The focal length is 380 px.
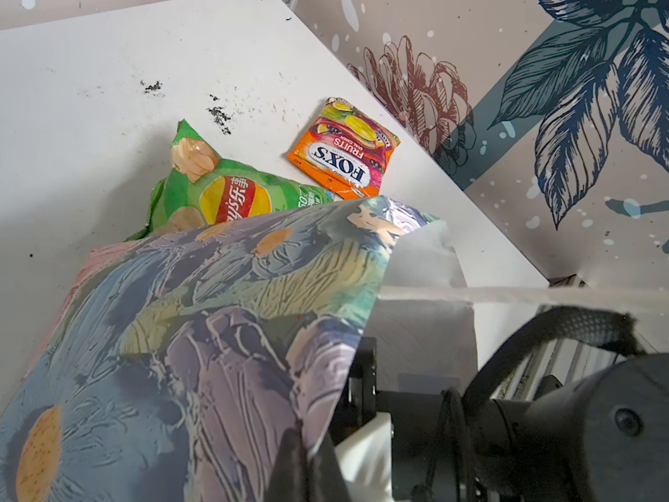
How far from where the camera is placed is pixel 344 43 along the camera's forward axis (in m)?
0.730

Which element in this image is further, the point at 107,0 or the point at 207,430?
the point at 107,0

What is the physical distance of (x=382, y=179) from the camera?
0.558 meters

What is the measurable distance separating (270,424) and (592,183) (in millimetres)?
640

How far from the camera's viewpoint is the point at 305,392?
99mm

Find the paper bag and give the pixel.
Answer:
[173, 367]

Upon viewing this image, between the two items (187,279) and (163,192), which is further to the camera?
(163,192)

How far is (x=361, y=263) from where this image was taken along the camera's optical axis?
0.399ft

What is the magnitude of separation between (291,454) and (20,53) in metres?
0.555

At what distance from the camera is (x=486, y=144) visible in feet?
2.162

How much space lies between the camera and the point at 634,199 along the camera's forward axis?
56.6cm

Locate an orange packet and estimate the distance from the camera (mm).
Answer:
(343, 148), 535 mm

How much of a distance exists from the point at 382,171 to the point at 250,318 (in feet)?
1.531

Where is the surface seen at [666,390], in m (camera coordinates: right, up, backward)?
(0.094, -0.037, -0.120)

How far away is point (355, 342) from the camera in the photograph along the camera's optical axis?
0.335 ft

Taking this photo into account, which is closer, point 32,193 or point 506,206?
point 32,193

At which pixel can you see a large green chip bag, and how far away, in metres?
[226,195], 0.381 metres

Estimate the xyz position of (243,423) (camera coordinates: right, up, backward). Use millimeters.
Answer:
(-25, -44, -105)

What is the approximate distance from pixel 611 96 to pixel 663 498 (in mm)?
550

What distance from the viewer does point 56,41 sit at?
0.440 meters
